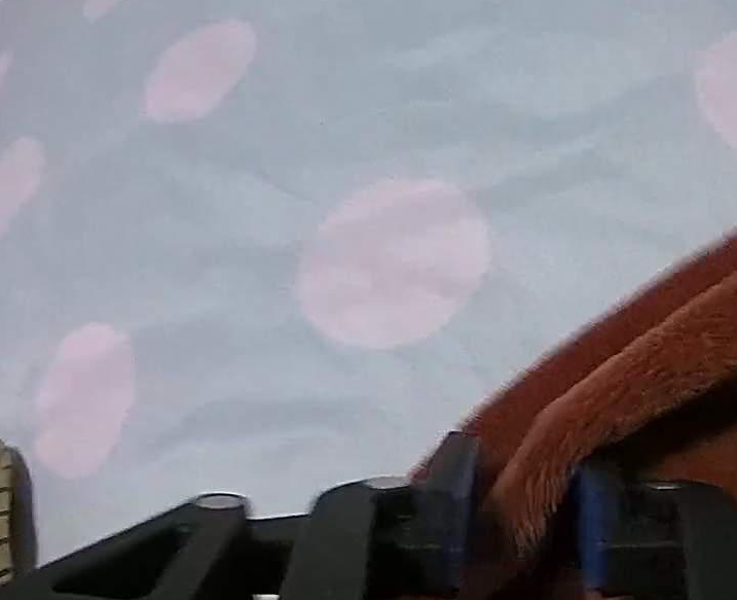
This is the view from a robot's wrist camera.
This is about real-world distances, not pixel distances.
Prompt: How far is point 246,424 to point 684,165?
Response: about 149 mm

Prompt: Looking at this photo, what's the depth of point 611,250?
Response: about 196 mm

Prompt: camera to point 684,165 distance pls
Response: about 197 mm

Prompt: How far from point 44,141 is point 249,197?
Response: about 181 mm

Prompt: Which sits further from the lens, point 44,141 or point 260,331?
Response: point 44,141

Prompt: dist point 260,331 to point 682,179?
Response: about 136 mm

